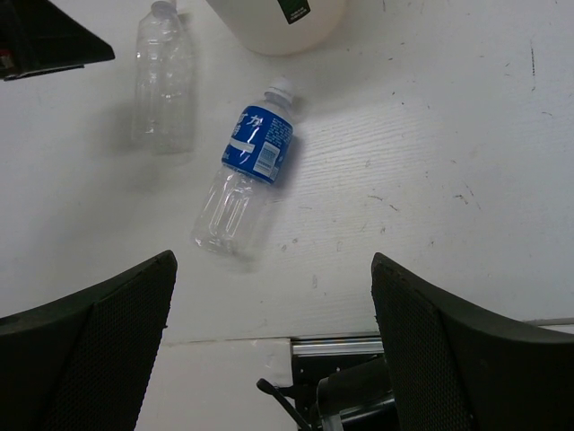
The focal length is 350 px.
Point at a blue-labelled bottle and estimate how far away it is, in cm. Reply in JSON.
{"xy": [256, 152], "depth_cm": 36.8}
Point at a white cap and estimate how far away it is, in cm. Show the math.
Location: (282, 87)
Edges: (271, 84), (294, 92)
Span in the image = √((294 - 271)² + (92 - 84)²) = 24 px
Physical span ≈ 2.7 cm
Distance = focal length × physical span / span in the image = 350 × 2.7 / 24 = 39.4 cm
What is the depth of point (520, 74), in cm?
35.8
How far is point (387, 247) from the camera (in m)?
0.377
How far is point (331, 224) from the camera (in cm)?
39.7
